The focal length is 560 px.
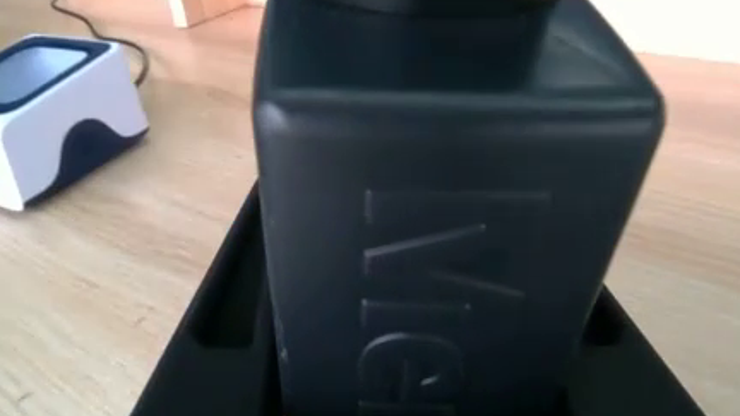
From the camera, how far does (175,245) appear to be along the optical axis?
0.297m

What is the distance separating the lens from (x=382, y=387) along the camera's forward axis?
2.81 inches

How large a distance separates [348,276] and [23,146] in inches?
12.90

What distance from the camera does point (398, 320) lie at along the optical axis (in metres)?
0.064

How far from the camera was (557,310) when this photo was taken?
0.209 ft

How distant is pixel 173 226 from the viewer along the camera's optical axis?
1.020 feet

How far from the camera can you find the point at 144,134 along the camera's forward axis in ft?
1.329

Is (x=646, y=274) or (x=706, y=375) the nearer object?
(x=706, y=375)

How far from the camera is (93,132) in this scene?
14.26 inches

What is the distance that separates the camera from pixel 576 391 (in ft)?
0.247

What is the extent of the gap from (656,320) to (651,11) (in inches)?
12.87

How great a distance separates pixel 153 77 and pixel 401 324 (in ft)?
1.655

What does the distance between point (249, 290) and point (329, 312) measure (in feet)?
0.091

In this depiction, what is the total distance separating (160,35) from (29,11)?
0.900 ft

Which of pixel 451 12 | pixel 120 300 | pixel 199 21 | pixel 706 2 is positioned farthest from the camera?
pixel 199 21

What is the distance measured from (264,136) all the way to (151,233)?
0.915 ft

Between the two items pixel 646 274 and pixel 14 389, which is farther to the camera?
pixel 646 274

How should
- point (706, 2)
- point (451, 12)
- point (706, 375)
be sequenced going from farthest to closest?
point (706, 2) > point (706, 375) > point (451, 12)

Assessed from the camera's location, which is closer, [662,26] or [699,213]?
[699,213]

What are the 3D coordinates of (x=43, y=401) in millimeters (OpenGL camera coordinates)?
(-127, -76, -217)

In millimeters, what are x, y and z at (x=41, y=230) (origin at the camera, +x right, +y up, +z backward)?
(-185, -13, -313)

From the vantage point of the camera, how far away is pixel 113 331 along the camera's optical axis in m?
0.246

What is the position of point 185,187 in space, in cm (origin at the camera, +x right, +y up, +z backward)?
(-11.3, 1.3, -34.6)
